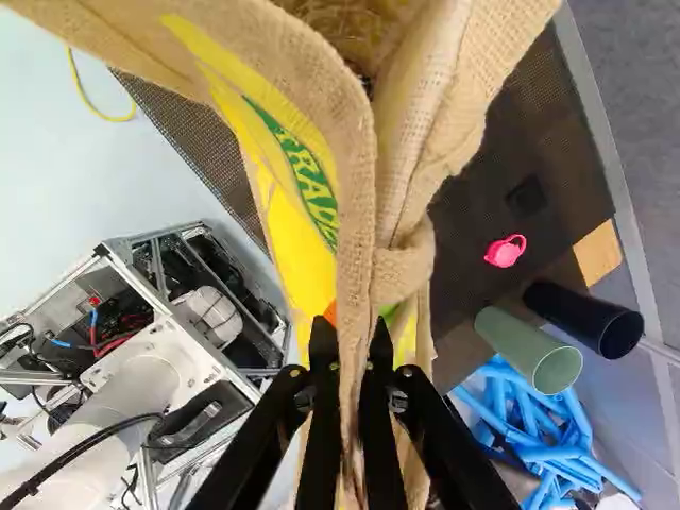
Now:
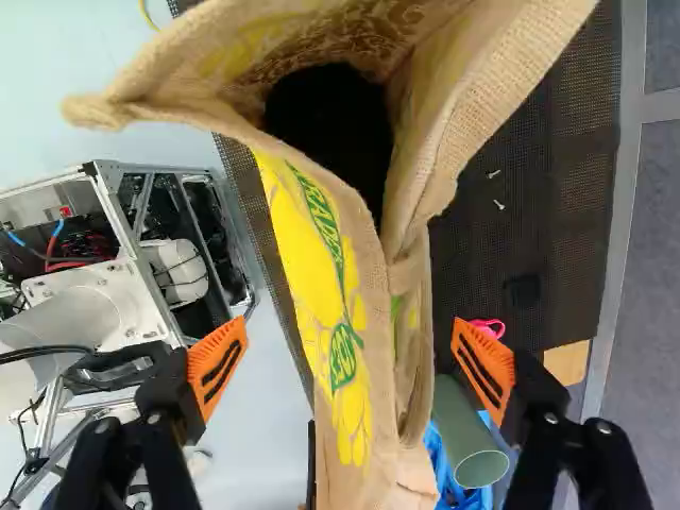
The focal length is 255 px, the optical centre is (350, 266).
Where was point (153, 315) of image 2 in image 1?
[205, 358]
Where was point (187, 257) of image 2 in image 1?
[214, 300]
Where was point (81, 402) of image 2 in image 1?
[171, 468]
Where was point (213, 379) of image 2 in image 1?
moved
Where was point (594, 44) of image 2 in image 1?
out of view
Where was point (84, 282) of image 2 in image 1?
[134, 352]
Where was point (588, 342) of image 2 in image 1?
[610, 222]
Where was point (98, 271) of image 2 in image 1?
[143, 338]
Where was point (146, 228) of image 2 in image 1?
[169, 291]
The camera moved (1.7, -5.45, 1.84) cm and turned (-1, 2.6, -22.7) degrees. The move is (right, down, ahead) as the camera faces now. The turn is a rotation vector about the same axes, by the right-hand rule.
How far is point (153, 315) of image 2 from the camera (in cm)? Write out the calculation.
Match in image 1: (205, 358)
Lens distortion: small
Corrected for the turn = (205, 358) rotated by (1, -2.6, 22.7) degrees = (166, 289)
Disparity in y = 289 − 315 = -26 px
Pixels from centre = 289 − 266 = 23 px
Depth = (focal length × move down − pixels from centre × move ahead) ÷ disparity = (255 × (-5.45) − 23 × 1.84) ÷ (-26) = (-1389.75 − 42.32) ÷ (-26) = -1432.07 ÷ (-26) = 55.1 cm
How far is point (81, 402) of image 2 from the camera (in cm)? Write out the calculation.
Match in image 1: (171, 468)
Lens distortion: too large to triangulate
Depth ≈ 65.2 cm
